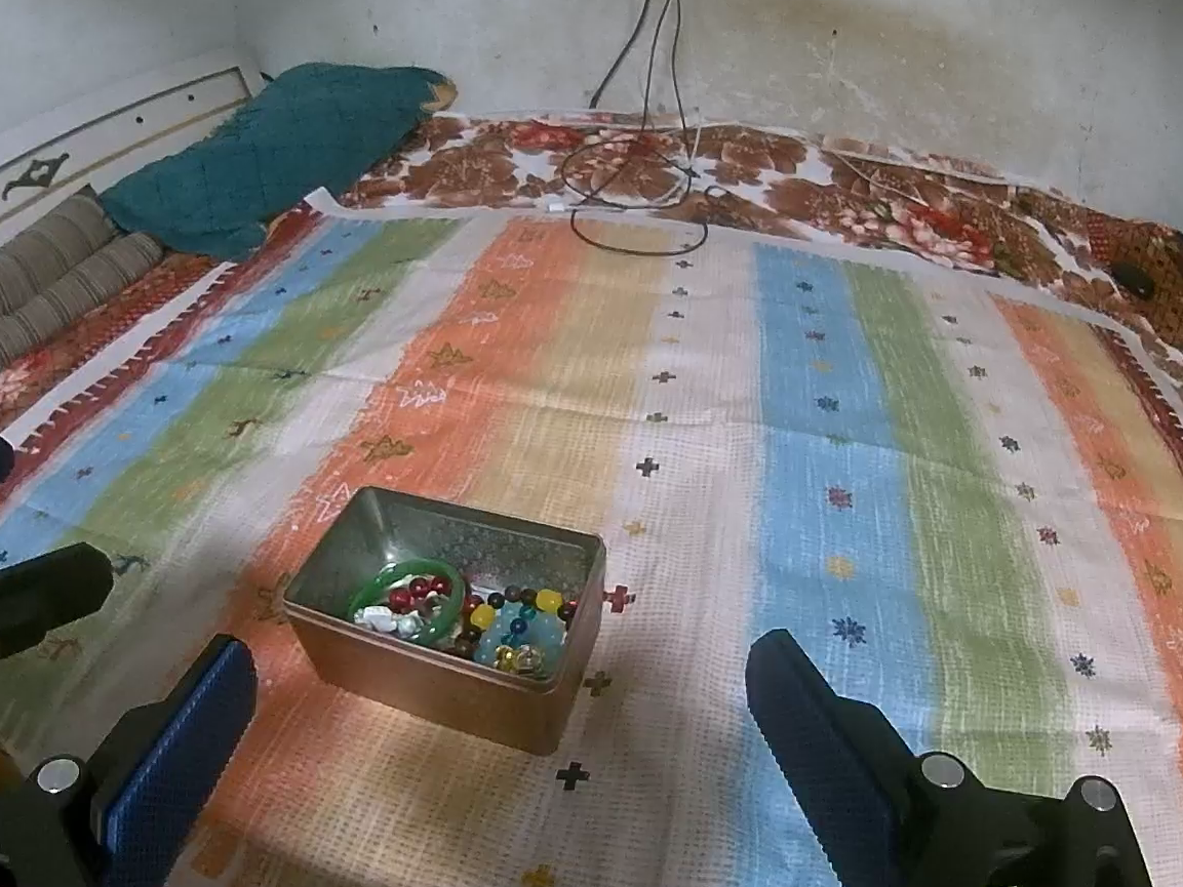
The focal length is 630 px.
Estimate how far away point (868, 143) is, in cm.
86.7
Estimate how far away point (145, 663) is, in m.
0.32
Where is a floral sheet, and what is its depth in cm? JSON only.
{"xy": [873, 193], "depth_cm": 79.7}
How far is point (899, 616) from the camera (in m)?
0.33
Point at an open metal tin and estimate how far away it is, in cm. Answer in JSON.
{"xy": [442, 690], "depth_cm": 27.8}
